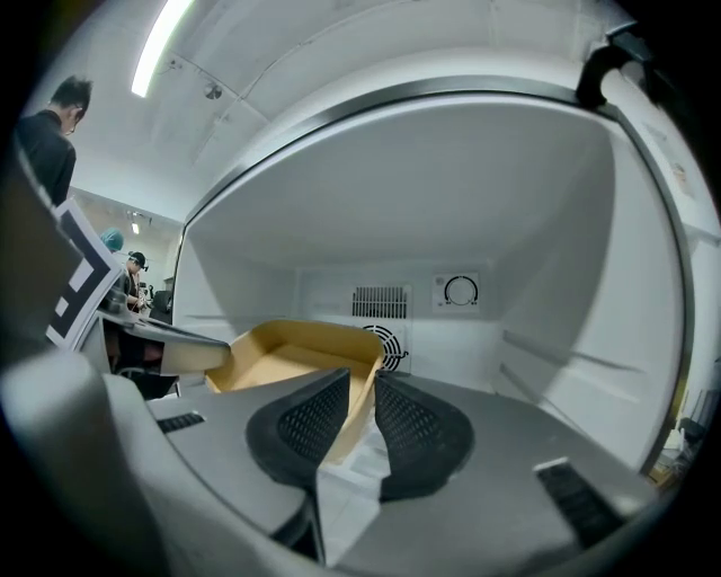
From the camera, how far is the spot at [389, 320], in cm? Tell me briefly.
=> It's about 24.9 cm away.
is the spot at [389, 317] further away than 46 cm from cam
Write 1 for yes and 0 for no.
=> 0
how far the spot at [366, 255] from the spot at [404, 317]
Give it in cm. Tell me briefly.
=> Just about 10.4 cm.
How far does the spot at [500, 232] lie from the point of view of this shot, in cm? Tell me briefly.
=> It's 12.6 cm away.
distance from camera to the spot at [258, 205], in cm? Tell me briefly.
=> Roughly 11.1 cm from the viewpoint.
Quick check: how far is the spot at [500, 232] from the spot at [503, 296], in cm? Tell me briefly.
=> About 9.4 cm, straight-line.
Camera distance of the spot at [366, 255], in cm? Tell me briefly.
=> Roughly 22.7 cm.
